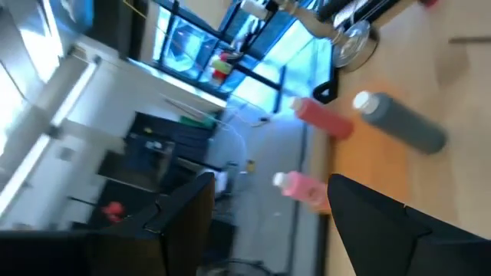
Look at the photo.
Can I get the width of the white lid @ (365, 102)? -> Around 0.032 m.
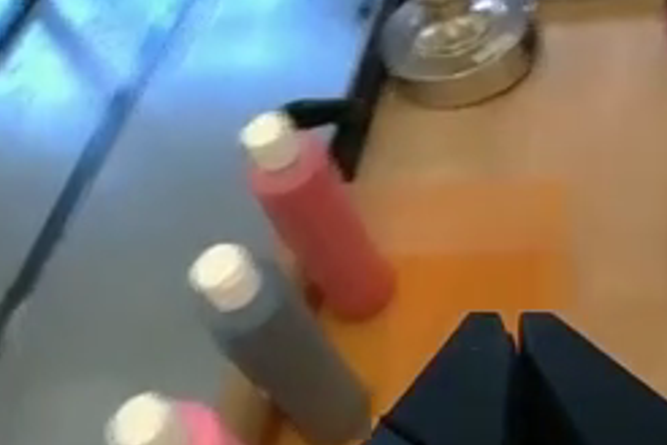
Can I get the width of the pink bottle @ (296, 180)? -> Around 0.047 m.
